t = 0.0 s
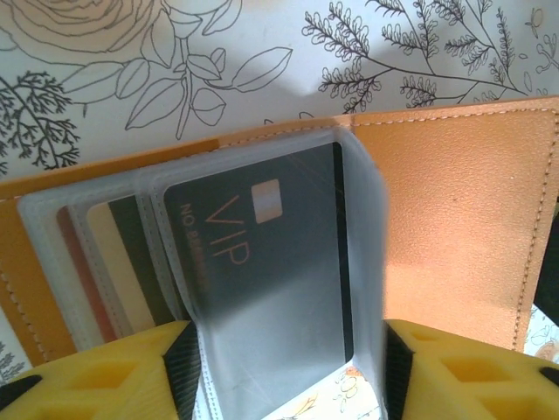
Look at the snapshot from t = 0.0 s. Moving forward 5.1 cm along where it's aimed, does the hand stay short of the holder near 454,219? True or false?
false
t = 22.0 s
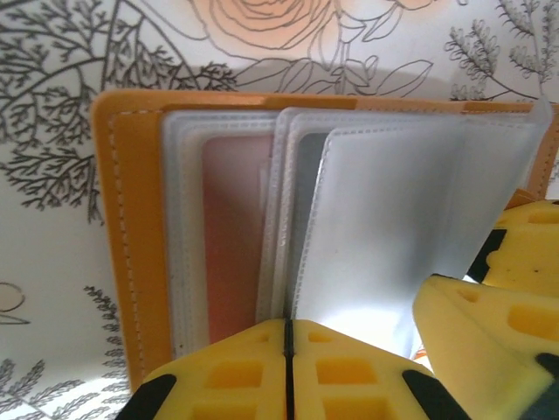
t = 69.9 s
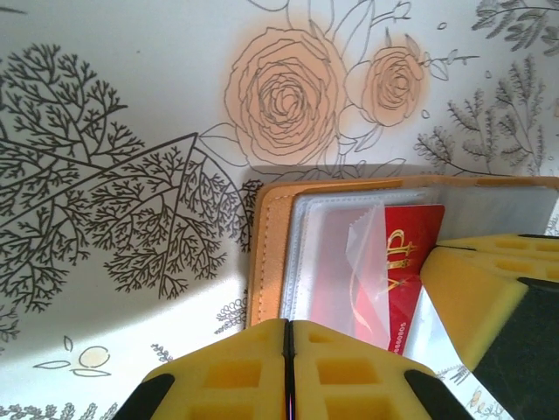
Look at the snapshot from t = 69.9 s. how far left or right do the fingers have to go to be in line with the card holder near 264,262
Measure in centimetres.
left: 0.8 cm
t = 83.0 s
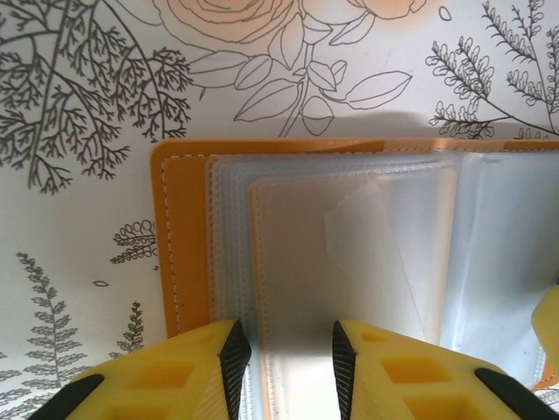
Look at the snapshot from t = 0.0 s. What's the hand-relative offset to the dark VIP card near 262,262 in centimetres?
left: 0.8 cm, up: 1.6 cm and forward: 1.2 cm
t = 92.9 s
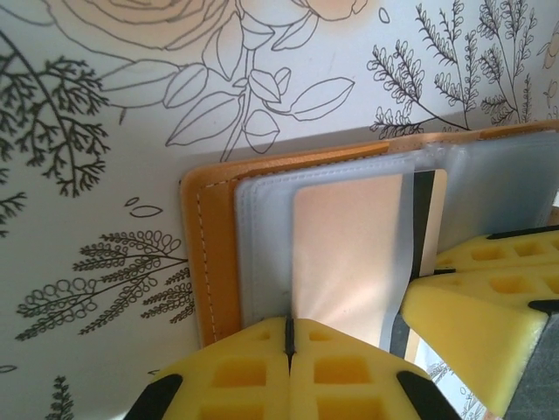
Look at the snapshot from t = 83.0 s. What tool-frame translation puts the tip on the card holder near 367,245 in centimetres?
right: 2.1 cm, up: 2.3 cm and forward: 1.0 cm
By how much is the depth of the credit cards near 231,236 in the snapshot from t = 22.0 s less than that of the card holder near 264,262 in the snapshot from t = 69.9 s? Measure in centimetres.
2.5 cm
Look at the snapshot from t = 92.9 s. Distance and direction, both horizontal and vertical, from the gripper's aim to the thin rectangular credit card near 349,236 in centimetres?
right: 1.7 cm and up: 2.4 cm
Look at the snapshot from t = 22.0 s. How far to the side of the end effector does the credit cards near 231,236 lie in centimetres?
left: 1.4 cm
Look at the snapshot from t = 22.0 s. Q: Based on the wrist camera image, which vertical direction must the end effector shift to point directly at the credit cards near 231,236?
up
